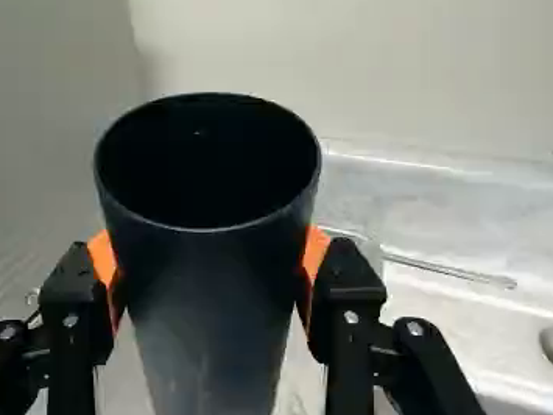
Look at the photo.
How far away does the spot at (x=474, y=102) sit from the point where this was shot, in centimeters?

34.1 cm.

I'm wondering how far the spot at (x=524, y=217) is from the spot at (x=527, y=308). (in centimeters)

7.3 cm.

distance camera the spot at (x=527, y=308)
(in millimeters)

350 mm.

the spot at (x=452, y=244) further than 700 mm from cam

Nope.

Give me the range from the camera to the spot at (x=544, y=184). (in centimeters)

34.2 cm.

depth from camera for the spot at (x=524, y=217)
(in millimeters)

357 mm.

